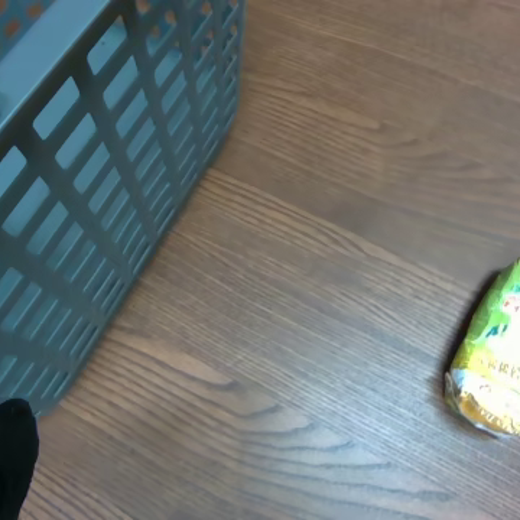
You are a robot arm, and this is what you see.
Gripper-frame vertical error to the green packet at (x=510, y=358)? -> 0.145 m down
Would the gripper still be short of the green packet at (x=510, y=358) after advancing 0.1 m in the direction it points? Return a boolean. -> true
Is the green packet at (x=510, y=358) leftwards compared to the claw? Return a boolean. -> false
